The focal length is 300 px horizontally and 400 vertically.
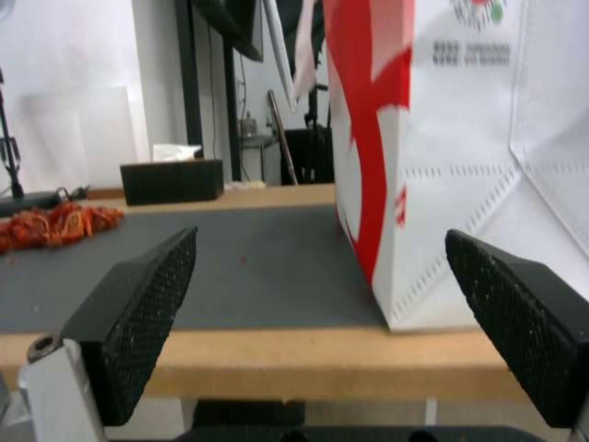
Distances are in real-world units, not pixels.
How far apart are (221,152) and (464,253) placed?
4.400ft

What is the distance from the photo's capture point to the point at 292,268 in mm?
361

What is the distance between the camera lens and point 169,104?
3.218 ft

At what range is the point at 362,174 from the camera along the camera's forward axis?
271mm

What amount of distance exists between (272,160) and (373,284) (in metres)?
2.243

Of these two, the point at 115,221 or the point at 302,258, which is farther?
the point at 115,221

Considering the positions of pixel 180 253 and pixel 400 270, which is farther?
pixel 400 270

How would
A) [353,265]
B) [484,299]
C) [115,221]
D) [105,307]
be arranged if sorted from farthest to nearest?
[115,221], [353,265], [484,299], [105,307]

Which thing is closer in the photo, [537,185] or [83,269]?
[537,185]

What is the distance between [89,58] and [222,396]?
93.1 cm

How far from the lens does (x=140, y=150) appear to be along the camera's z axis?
0.855 meters

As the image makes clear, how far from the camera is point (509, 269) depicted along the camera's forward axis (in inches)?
3.59

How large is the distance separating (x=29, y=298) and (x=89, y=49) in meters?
0.718

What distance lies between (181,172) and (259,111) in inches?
83.84

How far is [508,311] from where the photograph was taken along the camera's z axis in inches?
3.54

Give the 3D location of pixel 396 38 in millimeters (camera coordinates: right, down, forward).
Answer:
(67, -95, 199)

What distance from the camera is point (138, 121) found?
0.847 metres

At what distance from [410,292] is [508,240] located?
2.99 inches

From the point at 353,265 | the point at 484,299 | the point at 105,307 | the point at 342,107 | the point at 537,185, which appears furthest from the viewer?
the point at 353,265

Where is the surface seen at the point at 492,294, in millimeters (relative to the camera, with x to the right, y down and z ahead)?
(64, 16, 96)

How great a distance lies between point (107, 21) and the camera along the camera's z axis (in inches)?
31.92

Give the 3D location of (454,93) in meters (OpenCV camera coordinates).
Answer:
(0.106, -0.067, 0.198)

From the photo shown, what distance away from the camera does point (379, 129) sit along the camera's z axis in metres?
0.229
